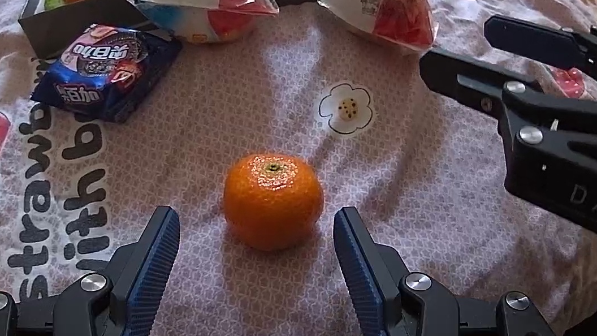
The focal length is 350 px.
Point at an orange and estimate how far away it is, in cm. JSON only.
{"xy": [272, 201], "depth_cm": 12.5}
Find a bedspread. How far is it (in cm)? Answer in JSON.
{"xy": [313, 321], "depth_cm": 11.7}
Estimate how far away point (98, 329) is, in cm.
6.4
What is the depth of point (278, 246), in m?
0.130
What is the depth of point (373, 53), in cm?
20.5
